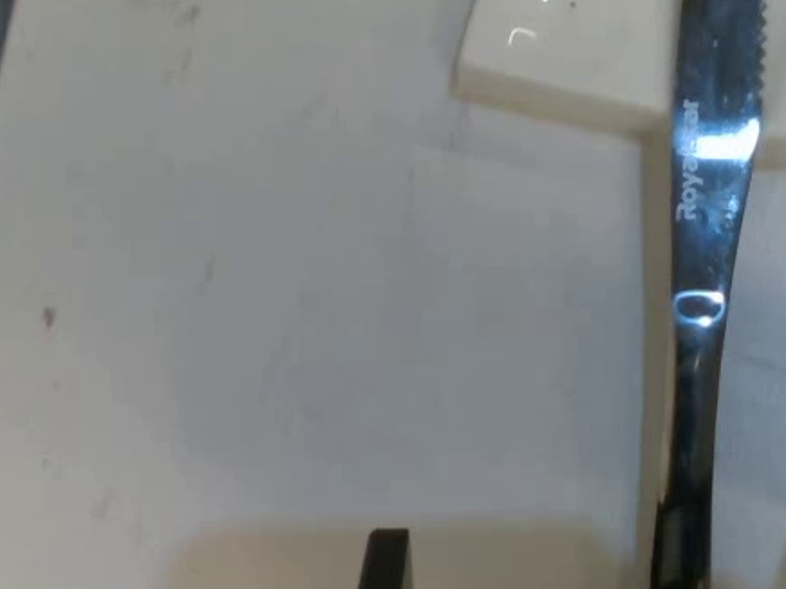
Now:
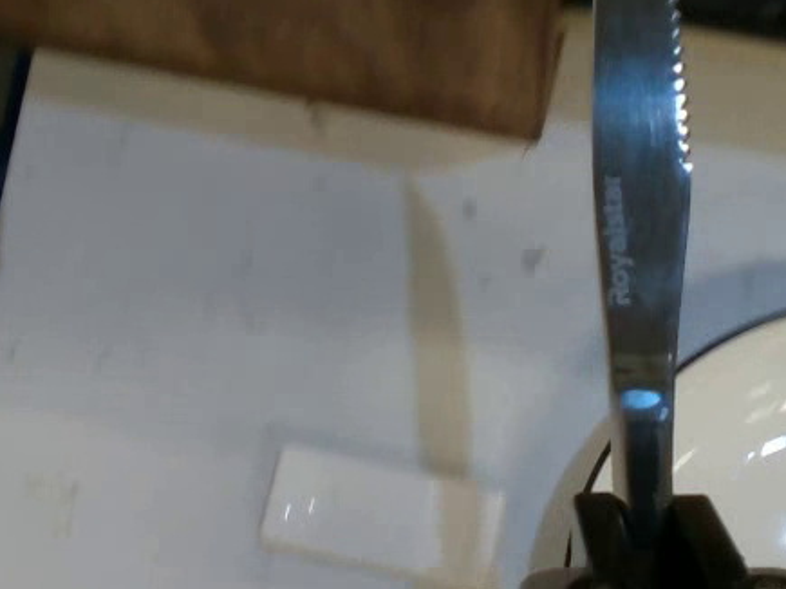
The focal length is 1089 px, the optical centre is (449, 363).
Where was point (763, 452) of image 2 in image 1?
out of view
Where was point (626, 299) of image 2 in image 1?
moved
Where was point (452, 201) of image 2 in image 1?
out of view
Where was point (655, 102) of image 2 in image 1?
out of view
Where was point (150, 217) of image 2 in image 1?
out of view
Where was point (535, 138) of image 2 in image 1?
out of view
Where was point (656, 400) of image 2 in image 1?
moved
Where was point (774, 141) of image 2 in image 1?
out of view
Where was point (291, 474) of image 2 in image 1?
out of view
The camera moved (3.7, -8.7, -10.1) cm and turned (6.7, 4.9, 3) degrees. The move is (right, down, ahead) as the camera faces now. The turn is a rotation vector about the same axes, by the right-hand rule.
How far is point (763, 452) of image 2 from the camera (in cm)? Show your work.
In image 1: out of view, so can't triangulate
Depth ≈ 33.0 cm
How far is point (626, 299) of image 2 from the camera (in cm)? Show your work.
In image 1: it moved, so can't triangulate
Depth ≈ 16.4 cm
